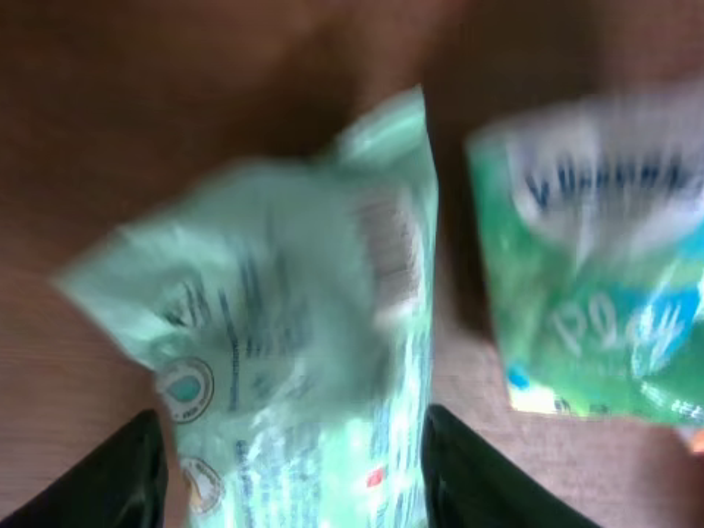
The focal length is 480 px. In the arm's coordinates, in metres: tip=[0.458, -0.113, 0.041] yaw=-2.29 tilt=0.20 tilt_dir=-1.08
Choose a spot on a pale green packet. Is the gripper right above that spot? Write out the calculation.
Pale green packet: at (257, 292)
Spot straight below the gripper: (290, 433)
Error right in the picture ≈ -0.007 m
Error up in the picture ≈ 0.027 m
Picture right, in the arm's axes = (cos(yaw), sin(yaw)) = (cos(-2.29), sin(-2.29)) = (-0.659, -0.752)
Picture up, in the arm's axes = (-sin(yaw), cos(yaw)) = (0.752, -0.659)
Move = error right × picture right + error up × picture up = -0.007 × (-0.659, -0.752) + 0.027 × (0.752, -0.659) = (0.025, -0.013) m
New position = tip + move = (0.458, -0.113) + (0.025, -0.013) = (0.483, -0.126) m
Length of the move = √(0.025² + (-0.013)²) = 0.028 m
Lined up (within 0.02 m)? 0.028 ≥ 0.02, so no
